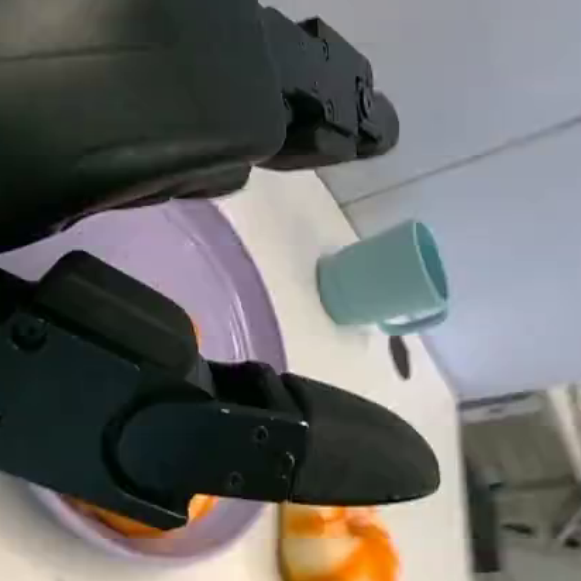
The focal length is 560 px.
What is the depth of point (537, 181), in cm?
52.1
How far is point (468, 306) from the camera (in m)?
0.651
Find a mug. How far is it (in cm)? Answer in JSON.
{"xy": [385, 277], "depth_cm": 44.2}
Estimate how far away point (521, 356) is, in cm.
69.7
